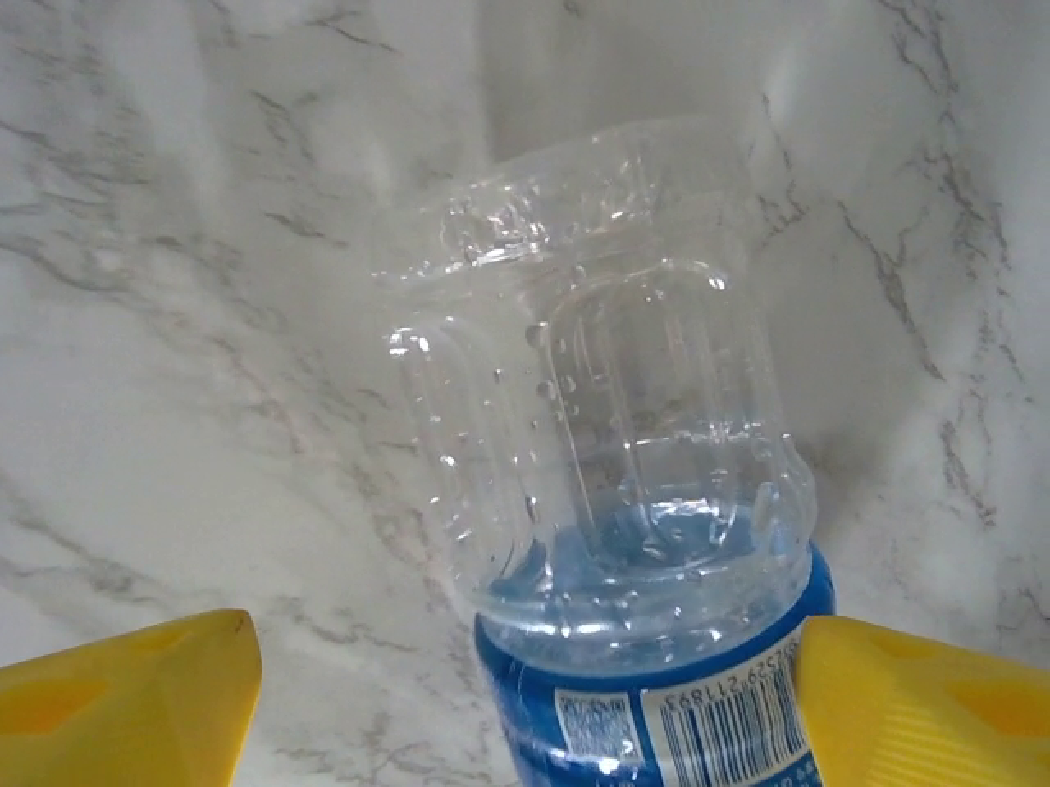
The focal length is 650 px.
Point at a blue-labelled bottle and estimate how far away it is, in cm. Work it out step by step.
Pixel: (625, 507)
Endpoints: (431, 518), (789, 440)
Size in pixels = sqrt((789 - 431)**2 + (518 - 440)**2) = 366 px
Real size ~ 8.4 cm
Distance = focal length * real size / size in pixels = 650 * 8.4 / 366 = 14.9 cm
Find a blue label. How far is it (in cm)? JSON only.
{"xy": [712, 722], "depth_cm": 9.5}
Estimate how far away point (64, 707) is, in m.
0.07
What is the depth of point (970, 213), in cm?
13.7
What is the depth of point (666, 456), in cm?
14.3
